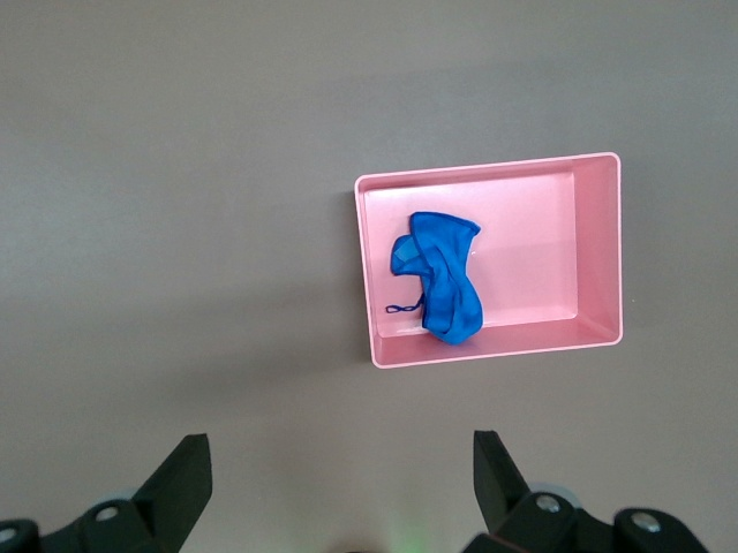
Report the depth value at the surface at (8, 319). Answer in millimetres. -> Maybe 647 millimetres.
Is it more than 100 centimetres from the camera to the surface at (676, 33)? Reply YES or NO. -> NO
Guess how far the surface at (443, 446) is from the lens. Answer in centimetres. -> Around 68.7 centimetres.
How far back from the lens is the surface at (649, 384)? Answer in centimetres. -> 67.4 centimetres.
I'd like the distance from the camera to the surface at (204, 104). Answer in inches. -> Estimated at 23.7 inches.
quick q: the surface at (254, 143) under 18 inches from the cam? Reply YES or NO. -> NO
